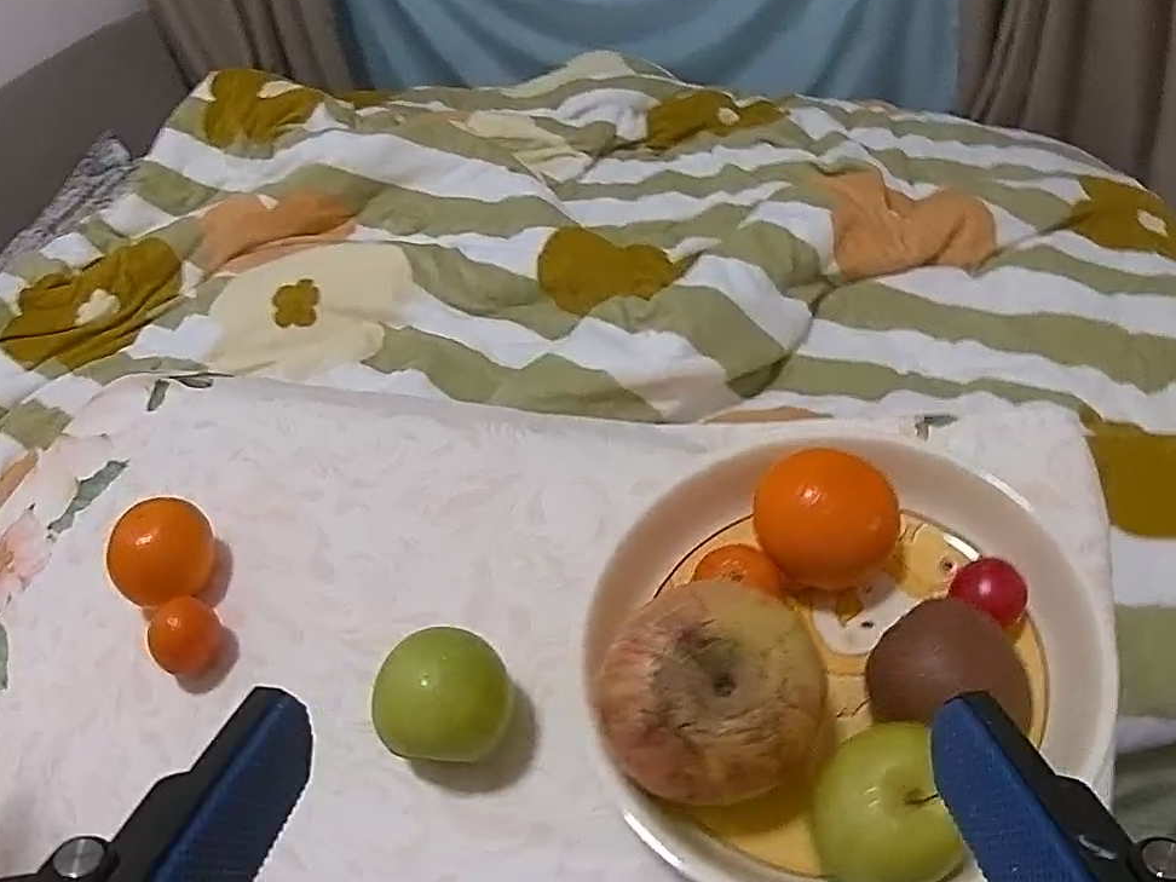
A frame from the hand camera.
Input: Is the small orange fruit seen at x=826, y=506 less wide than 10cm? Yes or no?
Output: Yes
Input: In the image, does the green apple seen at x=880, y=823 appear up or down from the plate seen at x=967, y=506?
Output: Down
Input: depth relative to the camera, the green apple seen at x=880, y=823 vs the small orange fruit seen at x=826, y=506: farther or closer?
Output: Closer
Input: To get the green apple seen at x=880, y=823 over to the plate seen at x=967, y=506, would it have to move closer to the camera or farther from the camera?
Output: Farther
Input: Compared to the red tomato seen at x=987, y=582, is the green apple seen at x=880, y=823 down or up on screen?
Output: Down
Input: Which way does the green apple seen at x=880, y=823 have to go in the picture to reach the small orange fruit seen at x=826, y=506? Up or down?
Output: Up
